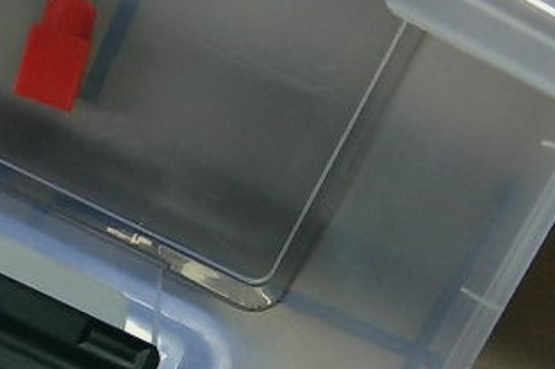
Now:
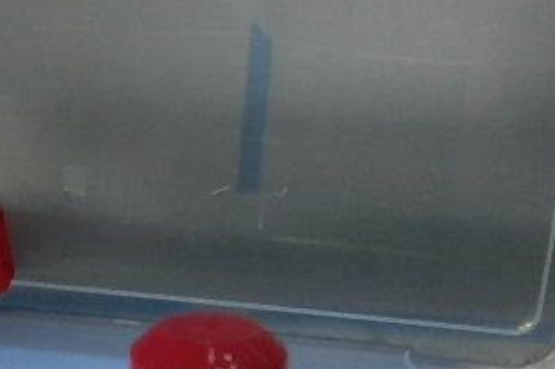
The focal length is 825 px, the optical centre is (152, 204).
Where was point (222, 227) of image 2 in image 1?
[56, 119]
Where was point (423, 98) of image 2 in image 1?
[240, 77]
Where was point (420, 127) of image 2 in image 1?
[231, 97]
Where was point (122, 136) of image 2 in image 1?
[3, 20]
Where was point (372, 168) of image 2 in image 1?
[184, 115]
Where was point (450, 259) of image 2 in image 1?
[220, 207]
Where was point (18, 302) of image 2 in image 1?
out of view
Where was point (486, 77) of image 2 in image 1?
[292, 78]
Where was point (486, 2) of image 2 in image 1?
[310, 21]
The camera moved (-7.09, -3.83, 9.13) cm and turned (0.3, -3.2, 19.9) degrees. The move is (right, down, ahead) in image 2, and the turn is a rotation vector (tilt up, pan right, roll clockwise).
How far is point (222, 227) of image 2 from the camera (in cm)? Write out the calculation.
Same point in image 1: (56, 119)
Lens distortion: small
With the camera's turn undone = (56, 119) rotated by (-0.3, 3.2, -19.9) degrees = (79, 153)
Parallax in x = 79 - 222 = -143 px
Pixels from centre = 79 - 152 = -73 px
Depth = (focal length * move right - pixels from centre * move ahead) / parallax = (825 * (-7.09) - (-73) * 9.13) / (-143) = (-5849.25 - (-666.49)) / (-143) = -5182.76 / (-143) = 36.2 cm
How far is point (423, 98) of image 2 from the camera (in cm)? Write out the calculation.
Same point in image 1: (240, 77)
Lens distortion: small
With the camera's turn undone = (240, 77) rotated by (-0.3, 3.2, -19.9) degrees = (238, 50)
Parallax in x = 238 - 423 = -185 px
Pixels from centre = 238 - 152 = 86 px
Depth = (focal length * move right - pixels from centre * move ahead) / parallax = (825 * (-7.09) - 86 * 9.13) / (-185) = (-5849.25 - 785.18) / (-185) = -6634.43 / (-185) = 35.9 cm
